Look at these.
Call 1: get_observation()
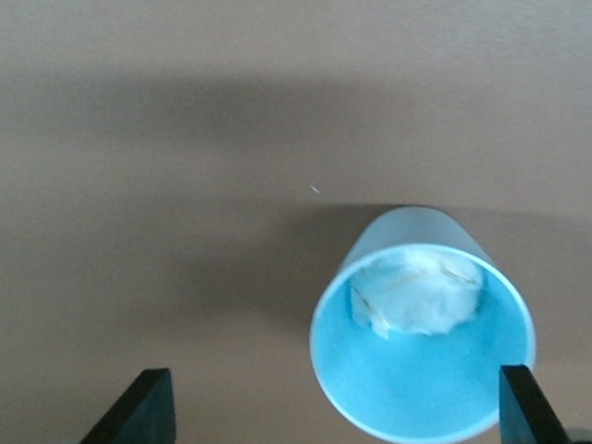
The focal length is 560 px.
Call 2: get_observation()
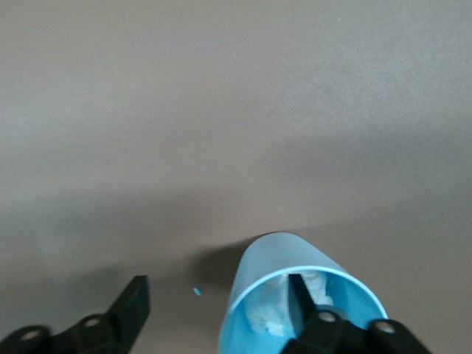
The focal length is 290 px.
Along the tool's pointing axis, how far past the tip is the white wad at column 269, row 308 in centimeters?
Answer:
0.7 centimetres
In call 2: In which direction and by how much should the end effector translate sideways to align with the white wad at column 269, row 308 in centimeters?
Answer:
3.0 centimetres right
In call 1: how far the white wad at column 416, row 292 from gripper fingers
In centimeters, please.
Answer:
8.5 centimetres
